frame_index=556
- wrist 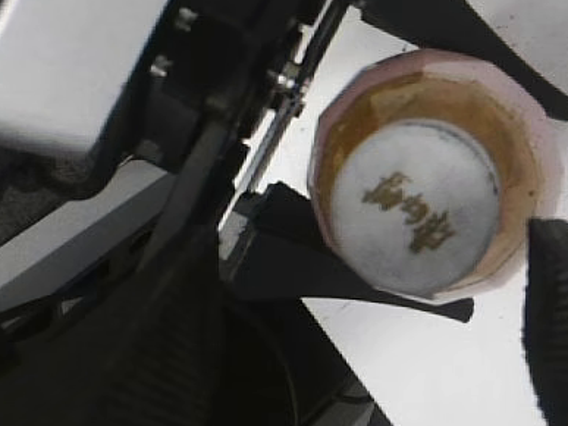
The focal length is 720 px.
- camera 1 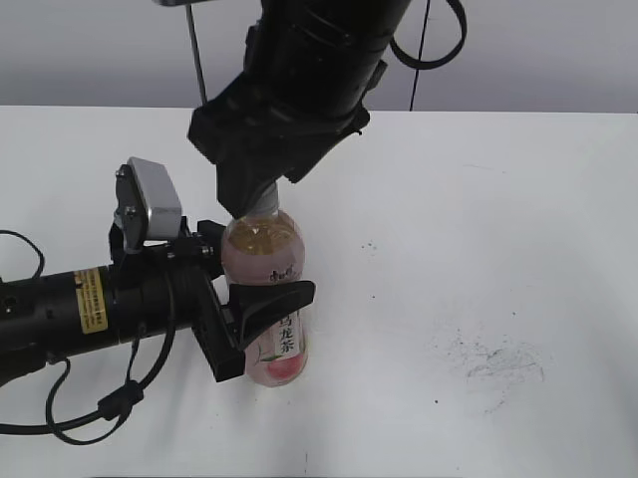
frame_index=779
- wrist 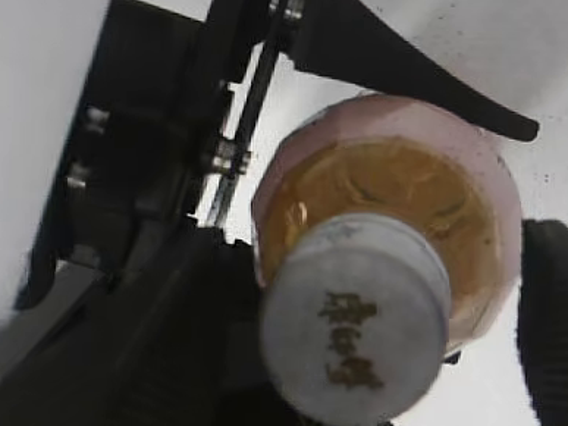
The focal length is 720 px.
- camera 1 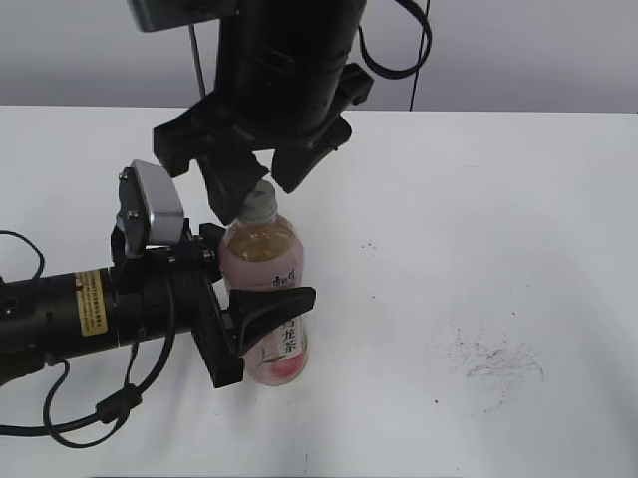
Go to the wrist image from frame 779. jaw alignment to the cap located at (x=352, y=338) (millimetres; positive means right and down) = [-4, 3]
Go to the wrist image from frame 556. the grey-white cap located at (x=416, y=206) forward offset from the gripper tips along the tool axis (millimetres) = 7
